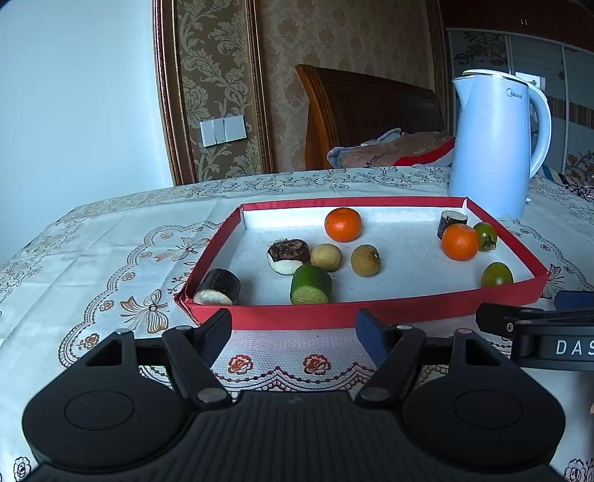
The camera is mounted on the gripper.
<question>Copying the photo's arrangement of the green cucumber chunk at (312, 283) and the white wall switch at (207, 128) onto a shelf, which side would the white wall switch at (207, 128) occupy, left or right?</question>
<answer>Left</answer>
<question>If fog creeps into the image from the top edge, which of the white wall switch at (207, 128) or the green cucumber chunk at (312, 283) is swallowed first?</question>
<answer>The white wall switch</answer>
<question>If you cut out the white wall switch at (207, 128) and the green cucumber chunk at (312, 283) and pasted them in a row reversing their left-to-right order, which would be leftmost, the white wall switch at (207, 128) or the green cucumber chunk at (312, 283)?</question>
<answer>The green cucumber chunk</answer>
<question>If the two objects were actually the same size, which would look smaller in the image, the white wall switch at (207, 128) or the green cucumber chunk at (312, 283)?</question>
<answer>The white wall switch</answer>
